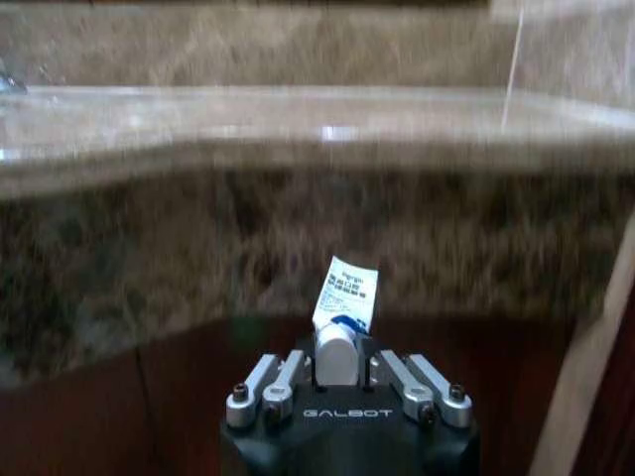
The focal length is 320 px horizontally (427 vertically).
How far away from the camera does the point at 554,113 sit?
1.684ft

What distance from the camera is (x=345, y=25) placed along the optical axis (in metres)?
0.604

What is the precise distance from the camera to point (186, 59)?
62.1 centimetres
